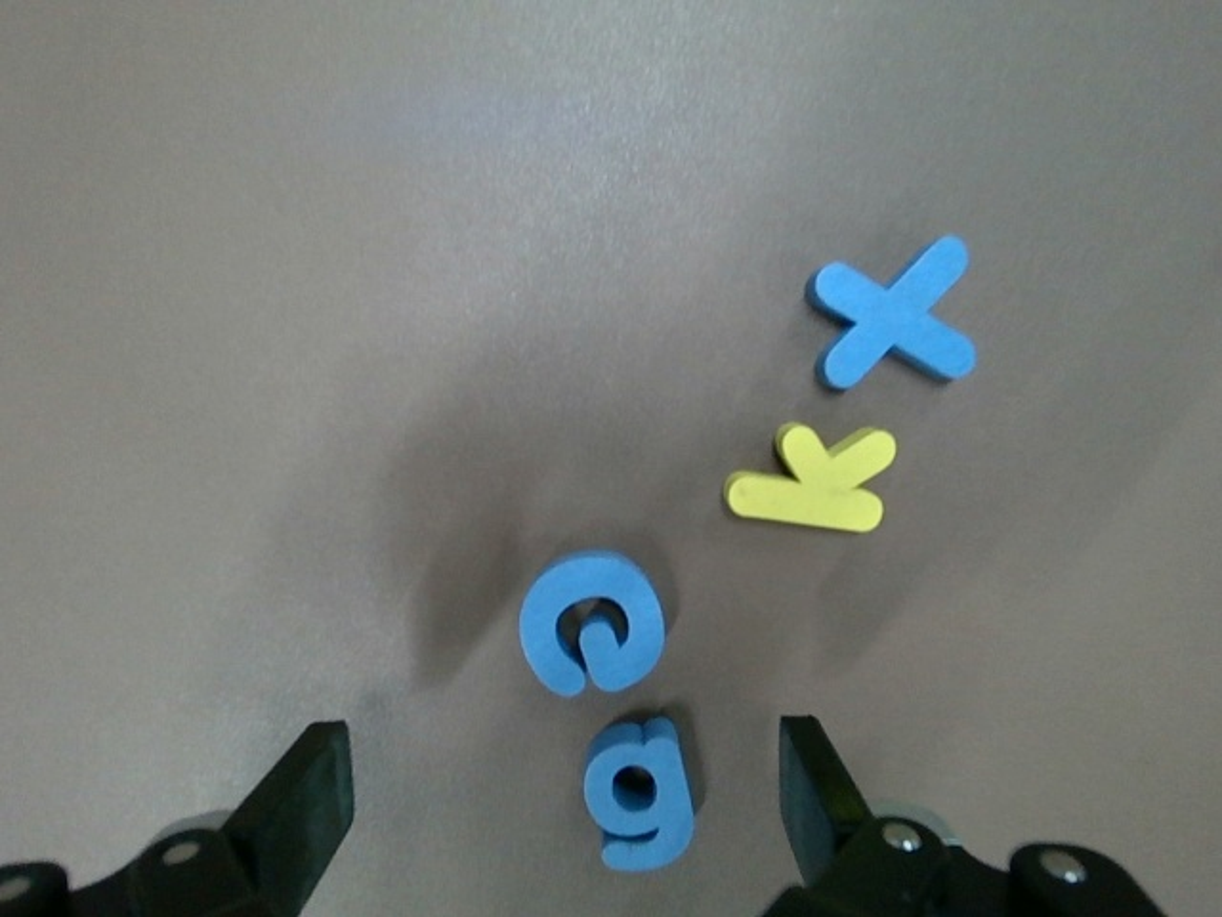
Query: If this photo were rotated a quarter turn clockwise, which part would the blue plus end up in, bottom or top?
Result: Bottom.
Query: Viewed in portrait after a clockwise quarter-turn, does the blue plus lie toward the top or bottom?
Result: Bottom.
